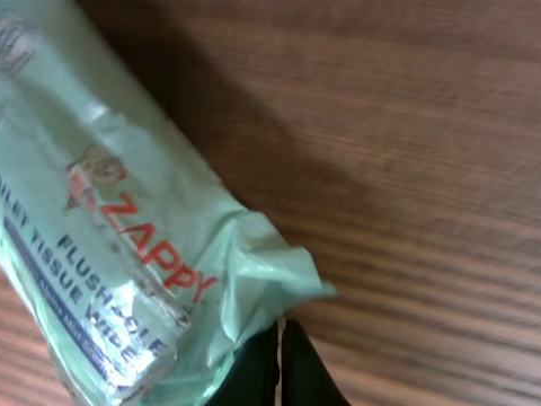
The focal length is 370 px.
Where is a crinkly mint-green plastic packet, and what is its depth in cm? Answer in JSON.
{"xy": [154, 272], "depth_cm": 7.7}
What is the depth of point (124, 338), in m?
0.076
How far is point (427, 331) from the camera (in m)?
0.096
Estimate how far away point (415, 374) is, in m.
0.099
